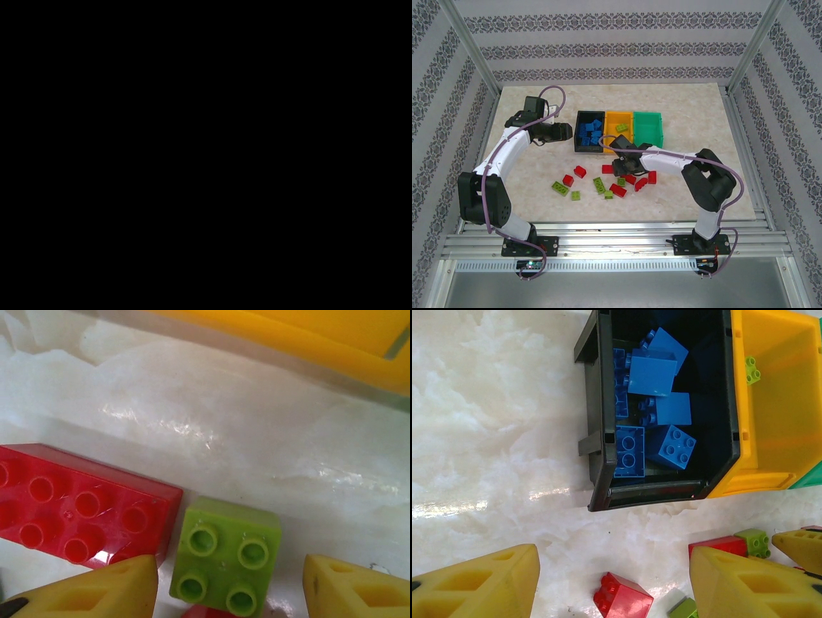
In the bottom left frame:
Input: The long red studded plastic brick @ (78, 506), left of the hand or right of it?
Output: left
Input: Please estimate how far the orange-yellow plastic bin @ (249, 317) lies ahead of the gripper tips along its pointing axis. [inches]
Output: 0.4 in
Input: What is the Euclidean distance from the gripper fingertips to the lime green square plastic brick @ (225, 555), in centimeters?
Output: 0.8 cm
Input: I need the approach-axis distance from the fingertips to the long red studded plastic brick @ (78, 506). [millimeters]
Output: 7 mm
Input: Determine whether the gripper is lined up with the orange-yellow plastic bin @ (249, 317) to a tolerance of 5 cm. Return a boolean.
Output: false
